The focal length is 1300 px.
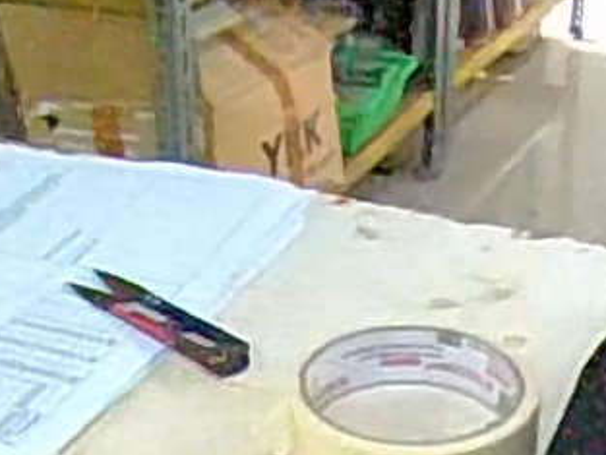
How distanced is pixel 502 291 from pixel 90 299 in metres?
0.187

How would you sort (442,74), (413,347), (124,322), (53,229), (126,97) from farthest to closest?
(442,74)
(126,97)
(53,229)
(124,322)
(413,347)

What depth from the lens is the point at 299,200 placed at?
0.674 m

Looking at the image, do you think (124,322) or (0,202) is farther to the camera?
(0,202)

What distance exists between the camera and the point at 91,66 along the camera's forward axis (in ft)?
5.564

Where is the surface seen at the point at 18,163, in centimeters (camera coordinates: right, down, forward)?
(-16.5, -3.7, 74.0)

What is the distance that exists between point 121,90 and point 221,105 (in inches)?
5.43

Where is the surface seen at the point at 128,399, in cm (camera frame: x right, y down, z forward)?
(-7.0, 6.9, 51.4)

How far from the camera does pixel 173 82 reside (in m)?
1.669

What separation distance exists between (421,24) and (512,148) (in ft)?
1.690

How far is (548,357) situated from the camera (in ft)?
1.763

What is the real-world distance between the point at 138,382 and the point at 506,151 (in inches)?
96.73

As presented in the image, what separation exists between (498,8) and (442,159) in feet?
1.499

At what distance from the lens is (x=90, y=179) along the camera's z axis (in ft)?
2.322

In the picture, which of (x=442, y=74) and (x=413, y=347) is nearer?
(x=413, y=347)

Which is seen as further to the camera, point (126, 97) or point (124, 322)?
point (126, 97)

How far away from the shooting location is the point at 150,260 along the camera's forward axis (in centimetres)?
61.7

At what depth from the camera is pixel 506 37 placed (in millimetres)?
2898

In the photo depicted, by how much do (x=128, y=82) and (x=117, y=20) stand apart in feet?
0.367

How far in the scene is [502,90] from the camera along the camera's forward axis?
294.0 cm

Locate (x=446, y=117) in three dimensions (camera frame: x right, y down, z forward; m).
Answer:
(0.285, -0.220, 2.623)

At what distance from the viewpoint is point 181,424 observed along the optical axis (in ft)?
1.629

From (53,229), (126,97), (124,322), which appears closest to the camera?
(124,322)
